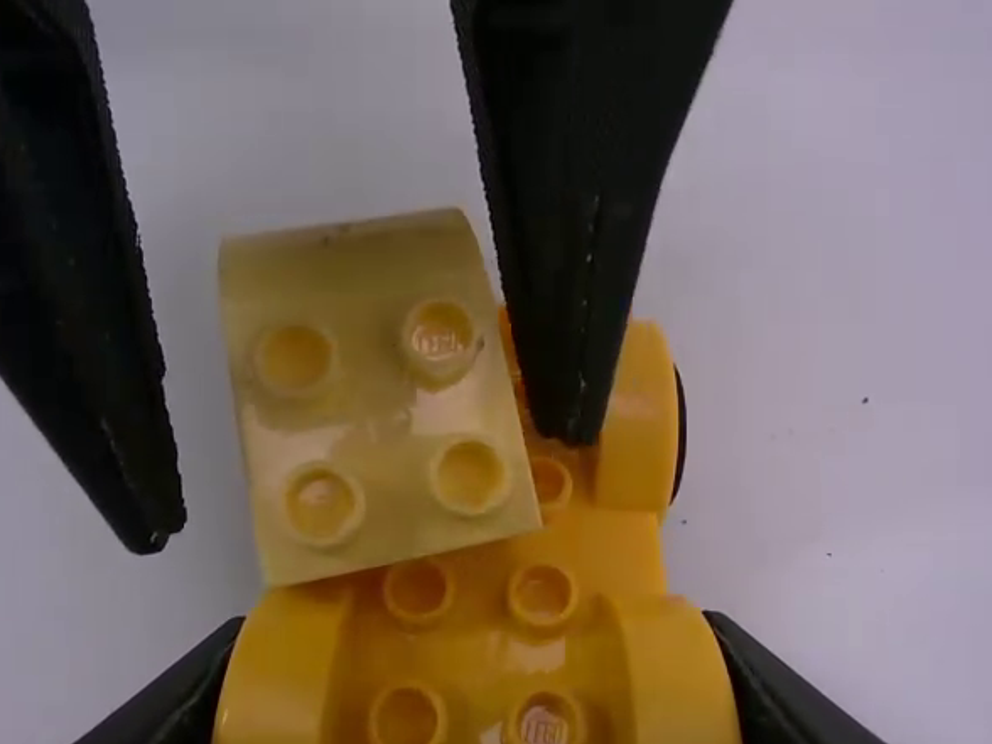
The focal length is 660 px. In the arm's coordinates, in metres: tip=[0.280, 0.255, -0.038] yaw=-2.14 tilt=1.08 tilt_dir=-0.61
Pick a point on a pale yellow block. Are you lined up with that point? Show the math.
Pale yellow block: at (361, 442)
Where the gripper would land if it went straight down: (477, 655)
Offset right in the image: about -0.016 m
Offset up in the image: about 0.014 m
Image right, in the arm's axes = (cos(yaw), sin(yaw)) = (cos(-2.14), sin(-2.14)) = (-0.539, -0.842)
Image up, in the arm's axes = (-sin(yaw), cos(yaw)) = (0.842, -0.539)
Move = offset right * image right + offset up * image up = -0.016 * (-0.539, -0.842) + 0.014 * (0.842, -0.539) = (0.020, 0.006) m
Target = tip + move = (0.280, 0.255) + (0.020, 0.006) = (0.300, 0.261) m
Length of the move = sqrt(0.020^2 + 0.006^2) = 0.021 m
Lined up (within 0.02 m)? 0.021 >= 0.02, so no
